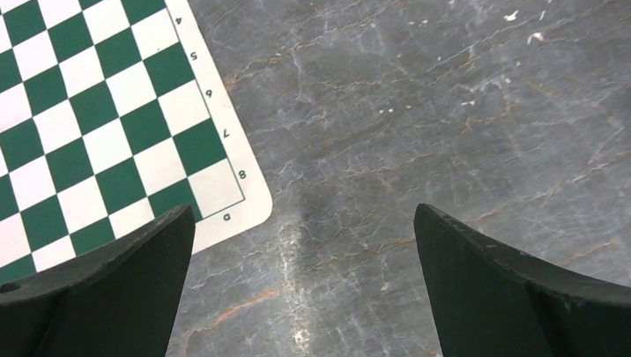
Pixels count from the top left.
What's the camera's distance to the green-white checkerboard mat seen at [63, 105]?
13 in

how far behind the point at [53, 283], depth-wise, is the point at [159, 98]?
9 in

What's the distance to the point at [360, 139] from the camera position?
12 in

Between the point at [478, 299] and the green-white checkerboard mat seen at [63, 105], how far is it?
14 in

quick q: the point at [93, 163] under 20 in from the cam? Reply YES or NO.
YES

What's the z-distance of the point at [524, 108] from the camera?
11 in

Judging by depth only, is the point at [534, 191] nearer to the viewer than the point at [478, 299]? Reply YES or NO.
NO

